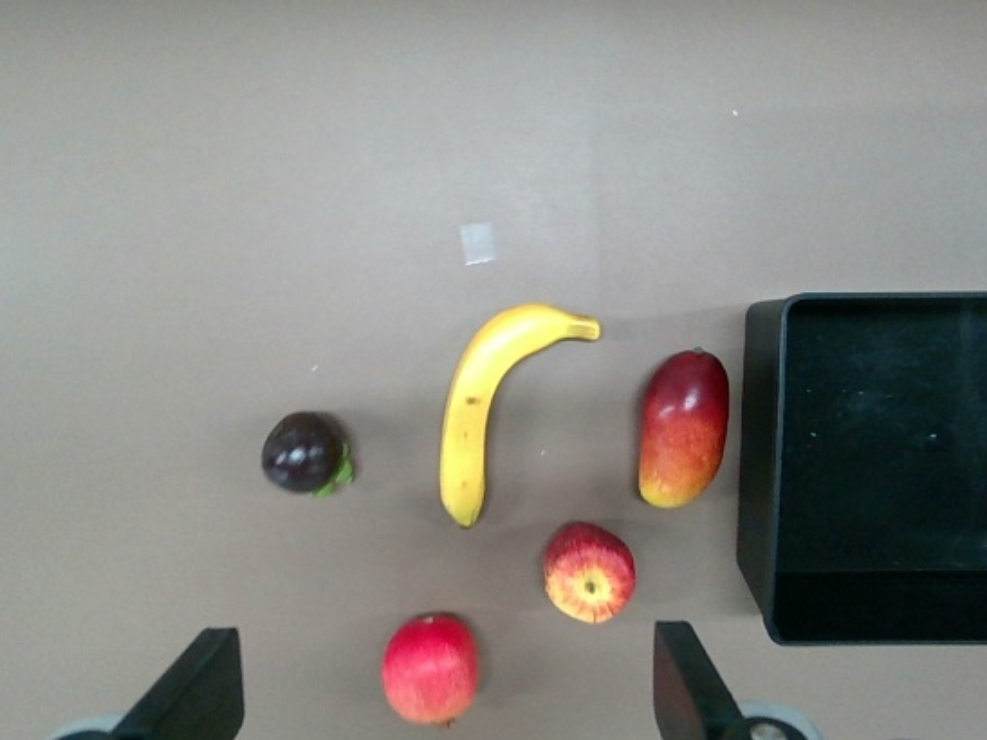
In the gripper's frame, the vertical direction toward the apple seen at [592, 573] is down.
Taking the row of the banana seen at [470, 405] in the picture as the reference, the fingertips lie below it.
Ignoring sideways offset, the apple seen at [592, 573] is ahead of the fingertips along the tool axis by 13.3 in.
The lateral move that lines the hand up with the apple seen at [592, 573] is 3.2 in to the right.
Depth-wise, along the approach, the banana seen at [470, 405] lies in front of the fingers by 14.1 in.
